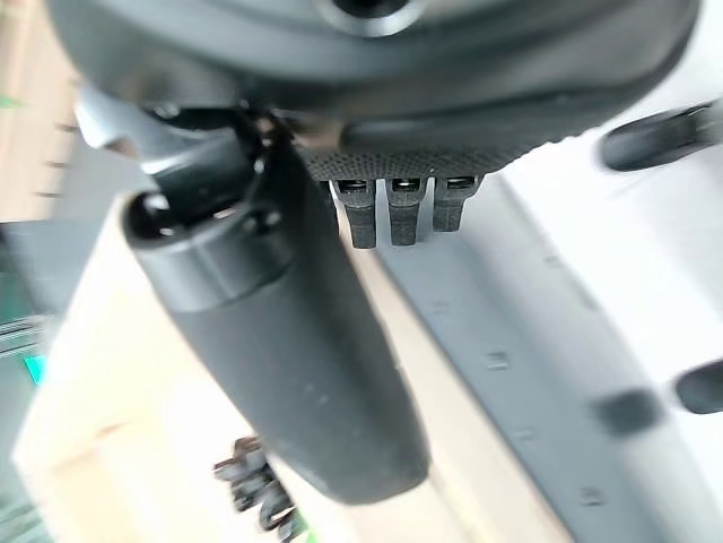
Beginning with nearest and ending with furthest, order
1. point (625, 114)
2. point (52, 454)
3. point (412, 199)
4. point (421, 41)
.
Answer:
1. point (421, 41)
2. point (412, 199)
3. point (52, 454)
4. point (625, 114)

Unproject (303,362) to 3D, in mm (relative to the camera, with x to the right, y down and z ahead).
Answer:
(-11, 16, 65)

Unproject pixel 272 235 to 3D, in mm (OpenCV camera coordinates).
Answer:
(-14, -7, 54)

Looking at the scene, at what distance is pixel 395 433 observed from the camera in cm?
9.0

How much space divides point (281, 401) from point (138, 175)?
13.17 inches

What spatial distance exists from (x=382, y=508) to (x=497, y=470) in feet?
0.216

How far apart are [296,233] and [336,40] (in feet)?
0.091

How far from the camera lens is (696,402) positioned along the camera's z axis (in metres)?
0.493

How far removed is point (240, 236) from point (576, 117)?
0.054m

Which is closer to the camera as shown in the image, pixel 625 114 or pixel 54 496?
pixel 54 496

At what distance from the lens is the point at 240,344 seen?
6.0 centimetres

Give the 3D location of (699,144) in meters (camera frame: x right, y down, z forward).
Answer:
(0.453, -0.181, 0.438)

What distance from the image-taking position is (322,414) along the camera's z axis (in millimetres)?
73

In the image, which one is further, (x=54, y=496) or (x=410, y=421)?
(x=54, y=496)

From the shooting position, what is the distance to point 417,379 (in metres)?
0.173

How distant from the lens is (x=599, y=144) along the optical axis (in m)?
0.501

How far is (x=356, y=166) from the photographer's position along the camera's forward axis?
0.072 m

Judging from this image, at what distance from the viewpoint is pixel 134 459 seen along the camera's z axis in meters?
0.393

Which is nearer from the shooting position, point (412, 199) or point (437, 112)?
point (437, 112)

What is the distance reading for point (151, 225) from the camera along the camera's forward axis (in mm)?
55

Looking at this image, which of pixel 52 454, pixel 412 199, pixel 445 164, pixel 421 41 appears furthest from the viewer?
pixel 52 454

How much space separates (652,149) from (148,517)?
790 mm

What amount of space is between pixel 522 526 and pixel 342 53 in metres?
0.220
